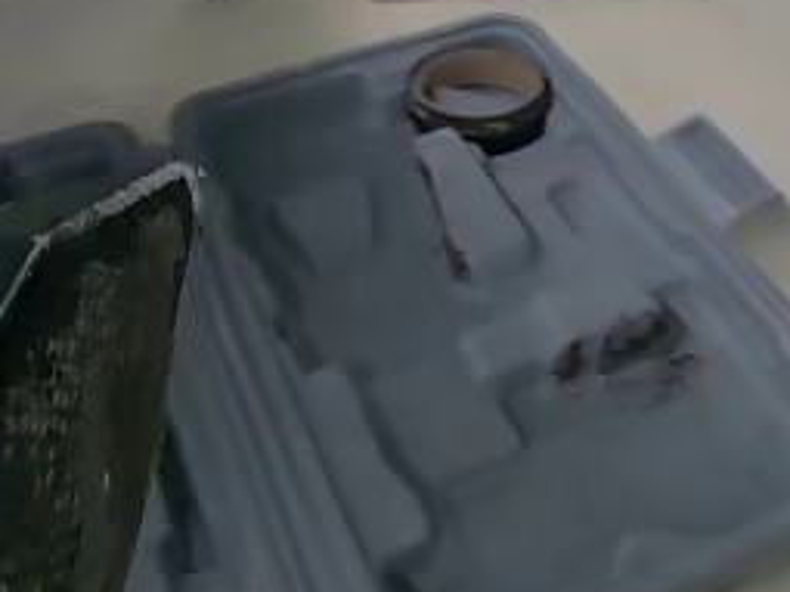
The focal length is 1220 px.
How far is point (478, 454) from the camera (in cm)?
27.3
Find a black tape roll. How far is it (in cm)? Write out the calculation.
Location: (478, 66)
Endpoints: (413, 73), (545, 117)
Apparent size = √((545 − 413)² + (117 − 73)²) = 139 px
Physical size ≈ 4.3 cm
Distance from the camera = focal length × physical size / apparent size = 1220 × 4.3 / 139 = 37.7 cm
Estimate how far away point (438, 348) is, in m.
0.298
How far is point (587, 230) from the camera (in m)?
0.328
